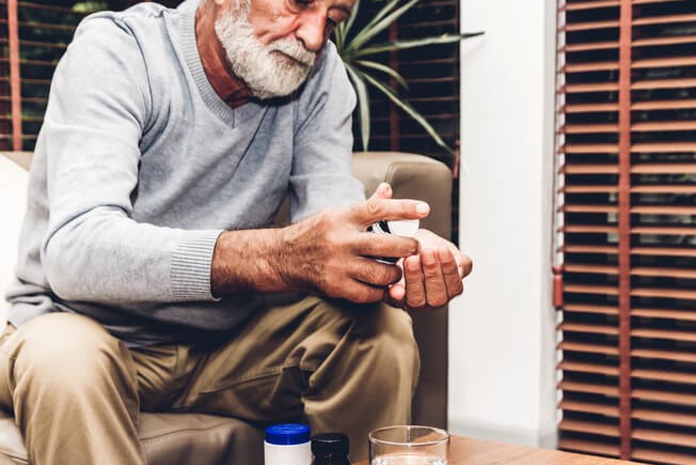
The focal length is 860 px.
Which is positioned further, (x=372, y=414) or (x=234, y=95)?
(x=234, y=95)

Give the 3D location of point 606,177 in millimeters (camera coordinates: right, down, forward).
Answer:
(756, -159, 2500)

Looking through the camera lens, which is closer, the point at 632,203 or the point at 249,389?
the point at 249,389

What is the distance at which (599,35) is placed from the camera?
2.46 metres

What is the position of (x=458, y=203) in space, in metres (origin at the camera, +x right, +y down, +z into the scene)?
(0.35, -0.09, 2.71)

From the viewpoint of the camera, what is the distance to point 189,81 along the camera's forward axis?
158 cm

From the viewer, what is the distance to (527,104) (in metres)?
2.38

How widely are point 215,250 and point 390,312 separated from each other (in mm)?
343

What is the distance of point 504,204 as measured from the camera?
245 centimetres

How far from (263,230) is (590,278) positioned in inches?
56.2

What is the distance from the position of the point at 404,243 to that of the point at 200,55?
25.2 inches

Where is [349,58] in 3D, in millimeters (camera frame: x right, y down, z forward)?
(5, -517, 2547)

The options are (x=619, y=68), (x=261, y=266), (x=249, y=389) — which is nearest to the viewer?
(x=261, y=266)

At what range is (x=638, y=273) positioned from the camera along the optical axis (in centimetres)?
229

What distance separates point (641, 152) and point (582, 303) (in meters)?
0.47

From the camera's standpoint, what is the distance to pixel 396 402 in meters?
1.38

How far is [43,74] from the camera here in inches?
126

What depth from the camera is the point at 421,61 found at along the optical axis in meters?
2.74

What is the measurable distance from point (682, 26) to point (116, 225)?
1766mm

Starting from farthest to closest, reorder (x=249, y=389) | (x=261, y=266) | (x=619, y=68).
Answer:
(x=619, y=68) > (x=249, y=389) > (x=261, y=266)

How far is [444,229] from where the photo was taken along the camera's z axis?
1.91 metres

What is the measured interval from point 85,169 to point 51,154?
11 cm

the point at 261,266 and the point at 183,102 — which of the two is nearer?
the point at 261,266
